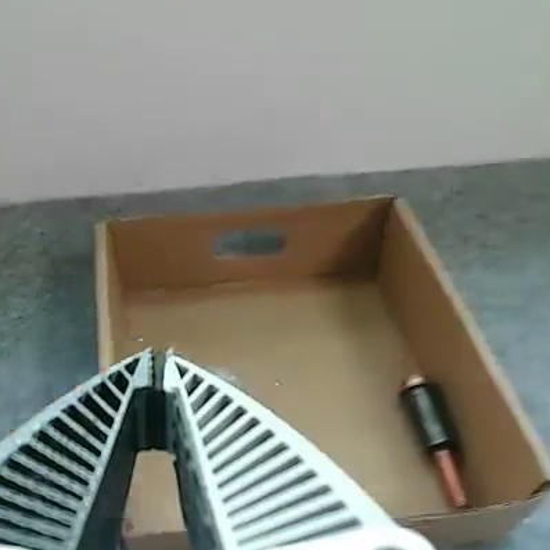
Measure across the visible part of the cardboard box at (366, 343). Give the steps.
Real size ≈ 22.6 cm
Opposite edges: (133, 219), (535, 433)
Size in pixels = √((535 − 133)² + (433 − 219)²) = 455 px
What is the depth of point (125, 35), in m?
0.38
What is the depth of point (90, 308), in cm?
40.5
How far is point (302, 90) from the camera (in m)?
0.43
